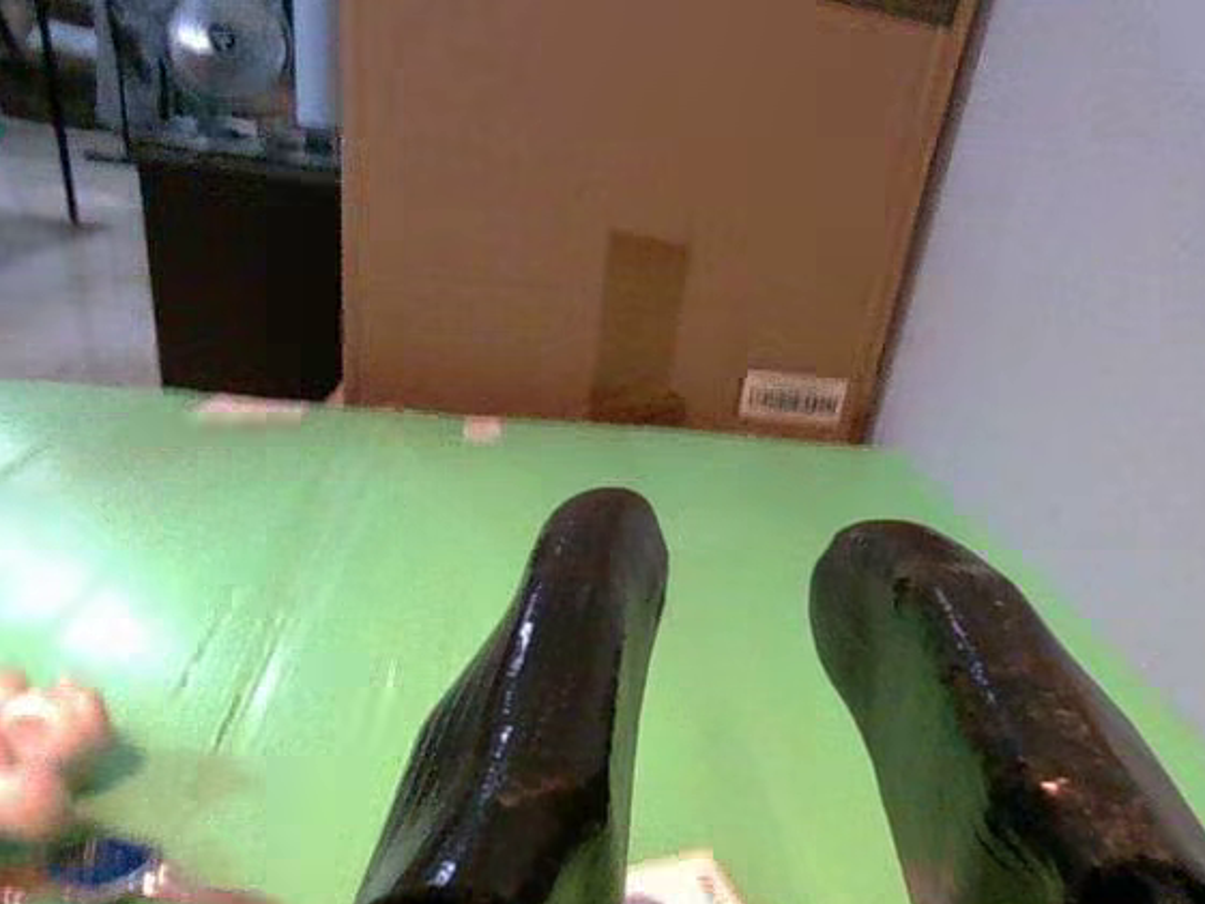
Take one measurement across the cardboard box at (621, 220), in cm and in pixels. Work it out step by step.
Physical size ≈ 32.2 cm
Opposite edges: (346, 220), (913, 220)
Size in the image = 913 - 346 = 567 px
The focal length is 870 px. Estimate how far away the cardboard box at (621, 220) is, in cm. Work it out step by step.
Distance from the camera = focal length · physical size / size in the image = 870 · 32.2 / 567 = 49.4 cm
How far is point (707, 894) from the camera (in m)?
0.20
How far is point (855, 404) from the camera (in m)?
0.57
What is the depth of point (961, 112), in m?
0.49
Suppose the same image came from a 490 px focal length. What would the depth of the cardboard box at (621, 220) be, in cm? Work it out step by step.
Distance from the camera = focal length · physical size / size in the image = 490 · 32.2 / 567 = 27.8 cm
